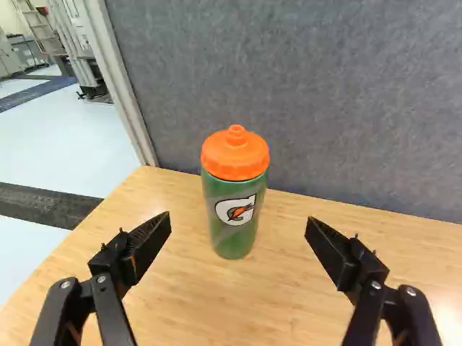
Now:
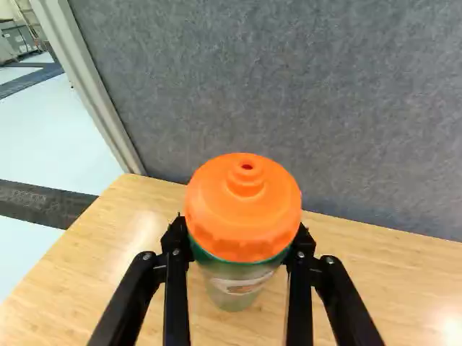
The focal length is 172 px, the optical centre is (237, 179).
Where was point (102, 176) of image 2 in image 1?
[107, 180]
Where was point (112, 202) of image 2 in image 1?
[132, 187]
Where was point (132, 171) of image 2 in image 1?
[148, 164]
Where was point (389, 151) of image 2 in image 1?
[350, 139]
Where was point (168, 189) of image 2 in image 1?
[178, 177]
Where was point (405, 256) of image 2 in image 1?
[372, 225]
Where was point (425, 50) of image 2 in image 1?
[363, 64]
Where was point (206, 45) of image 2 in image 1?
[213, 63]
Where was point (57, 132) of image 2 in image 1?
[64, 140]
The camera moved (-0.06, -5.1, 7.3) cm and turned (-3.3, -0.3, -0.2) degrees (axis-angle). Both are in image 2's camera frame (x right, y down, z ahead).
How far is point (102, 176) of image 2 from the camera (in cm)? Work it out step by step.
Same point in image 1: (107, 180)
Lens distortion: small
Without the rotation = (107, 180) rotated by (3.3, 0.3, 0.2) degrees = (108, 170)
Shift in x = 108 − 102 = 6 px, too small to triangulate
Depth by eye ≈ 133.3 cm
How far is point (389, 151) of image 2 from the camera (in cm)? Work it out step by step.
Same point in image 1: (350, 139)
Lens distortion: small
Without the rotation = (350, 139) rotated by (3.3, 0.3, 0.2) degrees = (353, 129)
Shift in x = 353 − 389 = -36 px
Pixels from centre = 353 − 237 = 116 px
Depth = (focal length × move right − pixels from centre × move ahead) ÷ shift = (172 × (-0.06) − 116 × 7.3) ÷ (-36) = (-10.32 − 846.8) ÷ (-36) = -857.12 ÷ (-36) = 23.8 cm
